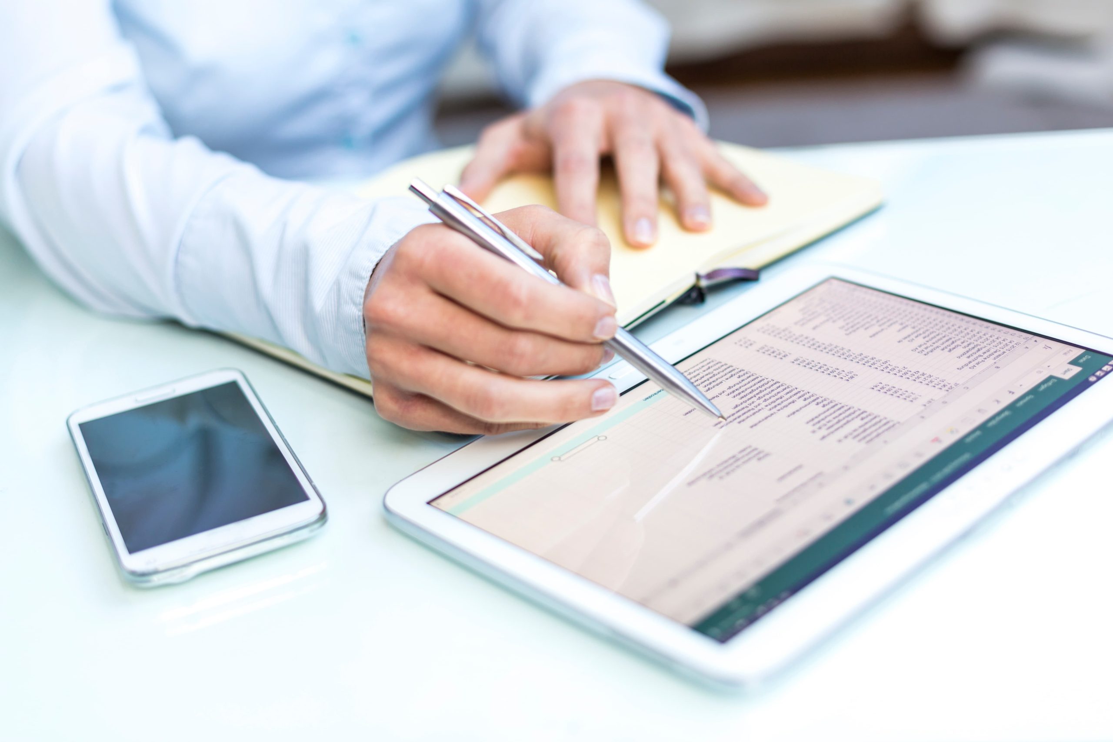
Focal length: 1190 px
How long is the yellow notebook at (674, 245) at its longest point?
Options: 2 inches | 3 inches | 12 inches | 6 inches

12 inches

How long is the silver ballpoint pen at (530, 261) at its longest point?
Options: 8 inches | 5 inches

5 inches

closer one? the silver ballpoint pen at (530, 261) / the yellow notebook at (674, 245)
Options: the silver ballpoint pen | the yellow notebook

the silver ballpoint pen

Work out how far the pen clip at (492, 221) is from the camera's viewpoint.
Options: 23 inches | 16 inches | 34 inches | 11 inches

16 inches

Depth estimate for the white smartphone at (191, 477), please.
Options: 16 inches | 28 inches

16 inches

